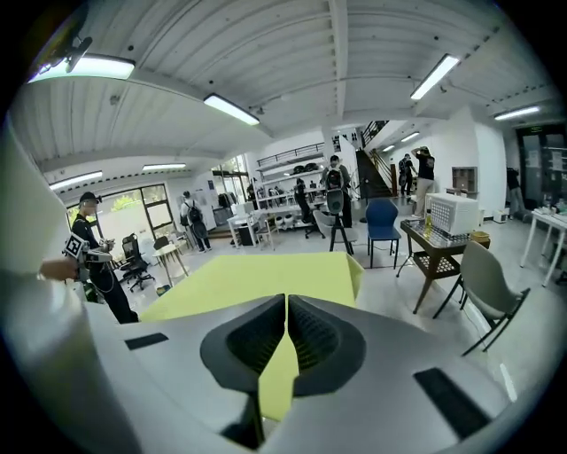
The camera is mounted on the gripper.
Q: Guess how far the tablecloth at (257, 278) is from the lens.
A: The tablecloth at (257, 278) sits 0.62 meters from the camera.
Q: camera to the spot at (376, 220) longer than camera to the spot at (336, 285)? (Y/N)
A: Y.
Q: Judge whether the spot at (273, 283) lies more than 0.4 meters away from the camera. (Y/N)
A: Y.
Q: For this image, determine the depth of the spot at (324, 238).
A: The estimated depth of the spot at (324, 238) from the camera is 3.24 meters.
Q: Need to know if the spot at (359, 228) is further from the camera than the spot at (232, 244). (Y/N)
A: N.
Q: Between the tablecloth at (257, 278) and the spot at (273, 283), how far is it?
A: A straight line from the spot at (273, 283) to the tablecloth at (257, 278) would be 0.10 meters long.
